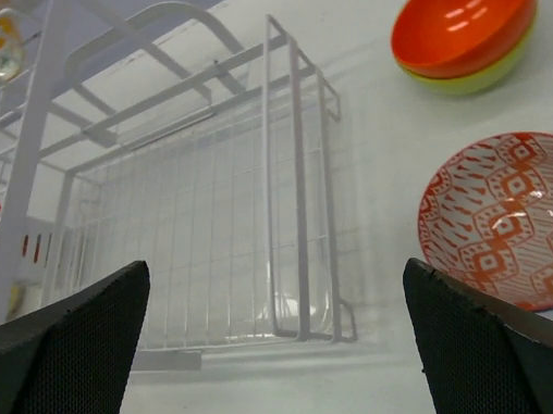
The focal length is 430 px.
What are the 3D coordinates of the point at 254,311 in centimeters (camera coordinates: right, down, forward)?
(-2.2, 10.3, 42.2)

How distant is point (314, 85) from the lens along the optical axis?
1.555 ft

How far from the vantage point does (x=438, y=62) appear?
32.2 cm

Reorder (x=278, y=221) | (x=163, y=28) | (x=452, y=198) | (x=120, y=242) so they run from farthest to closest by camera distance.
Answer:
(x=163, y=28)
(x=120, y=242)
(x=278, y=221)
(x=452, y=198)

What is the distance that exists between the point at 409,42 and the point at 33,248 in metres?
0.50

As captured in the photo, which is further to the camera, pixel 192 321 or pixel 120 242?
pixel 120 242

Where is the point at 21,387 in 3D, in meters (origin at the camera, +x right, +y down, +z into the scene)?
(-0.045, 0.032, 0.076)

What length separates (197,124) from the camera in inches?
22.04

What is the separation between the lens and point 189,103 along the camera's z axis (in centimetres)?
52.4

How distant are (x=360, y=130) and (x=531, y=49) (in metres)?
0.16

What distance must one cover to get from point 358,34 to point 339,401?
1.211 ft

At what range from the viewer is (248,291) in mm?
439

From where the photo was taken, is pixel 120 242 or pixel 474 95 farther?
pixel 120 242

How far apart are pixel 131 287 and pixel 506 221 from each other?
27.5 centimetres

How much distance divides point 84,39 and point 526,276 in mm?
727

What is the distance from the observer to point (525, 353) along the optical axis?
75mm

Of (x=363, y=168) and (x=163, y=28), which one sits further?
(x=163, y=28)

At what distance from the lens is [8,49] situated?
355 millimetres

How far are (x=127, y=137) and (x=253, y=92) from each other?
7.55 inches

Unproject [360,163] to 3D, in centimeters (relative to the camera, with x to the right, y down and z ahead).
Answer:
(8.2, -4.2, 41.4)

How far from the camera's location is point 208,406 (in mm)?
422

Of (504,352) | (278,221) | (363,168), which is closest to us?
(504,352)

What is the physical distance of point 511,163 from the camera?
29.8 centimetres
